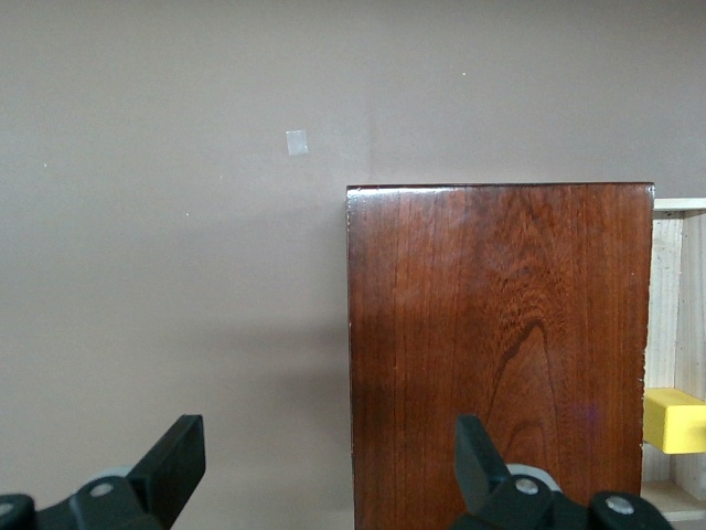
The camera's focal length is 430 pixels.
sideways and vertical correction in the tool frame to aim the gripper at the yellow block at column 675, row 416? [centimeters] You'd move 32.0 centimeters right and 10.2 centimeters down.
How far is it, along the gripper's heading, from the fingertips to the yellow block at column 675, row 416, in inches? 9.4 inches or so.
